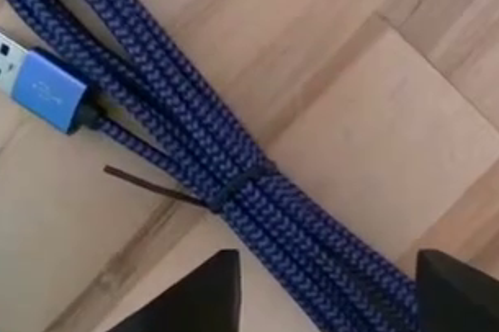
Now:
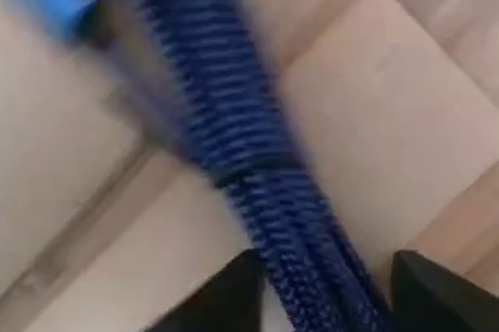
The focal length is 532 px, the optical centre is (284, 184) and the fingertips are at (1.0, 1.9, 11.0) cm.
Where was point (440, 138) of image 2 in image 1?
[444, 150]
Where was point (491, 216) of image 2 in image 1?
[489, 213]
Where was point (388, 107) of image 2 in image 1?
[399, 127]
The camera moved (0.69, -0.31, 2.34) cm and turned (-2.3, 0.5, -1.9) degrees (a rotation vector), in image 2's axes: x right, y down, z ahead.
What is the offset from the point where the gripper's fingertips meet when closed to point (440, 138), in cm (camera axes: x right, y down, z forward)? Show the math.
Same point in image 1: (444, 150)
Lens distortion: small
With the camera's turn undone = (444, 150) rotated by (2.3, -0.5, 1.9) degrees = (441, 134)
Disparity in y = 134 - 138 = -4 px, too small to triangulate
Depth by eye ≈ 10.2 cm
Right of the camera = (x - centre x) · depth / focal length = (440 - 284) · 10.2 / 532 = 3.0 cm
Down from the camera = (y - centre y) · depth / focal length = (138 - 184) · 10.2 / 532 = -0.9 cm
Offset = (right, down, depth) - fingertips = (3.0, -0.9, 10.2) - (1.0, 1.9, 11.0) = (2.0, -2.8, -0.8) cm
Between the fingers? no
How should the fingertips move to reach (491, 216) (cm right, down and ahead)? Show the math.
Same point in image 1: (489, 213)
Lens distortion: small
With the camera's turn undone = (489, 213) rotated by (2.3, -0.5, 1.9) degrees = (483, 198)
Disparity in y = 198 - 216 = -18 px
Pixels from centre = 198 - 184 = 14 px
Depth = (focal length · move down - pixels from centre · move ahead) / disparity = (532 · (-0.31) - 14 · 2.34) / (-18) = (-164.92 - 32.76) / (-18) = -197.68 / (-18) = 11.0 cm
Right of the camera = (x - centre x) · depth / focal length = (491 - 284) · 11.0 / 532 = 4.3 cm
Down from the camera = (y - centre y) · depth / focal length = (216 - 184) · 11.0 / 532 = 0.7 cm
Offset = (right, down, depth) - fingertips = (4.3, 0.7, 11.0) - (1.0, 1.9, 11.0) = (3.3, -1.2, 0.0) cm
Between the fingers? maybe
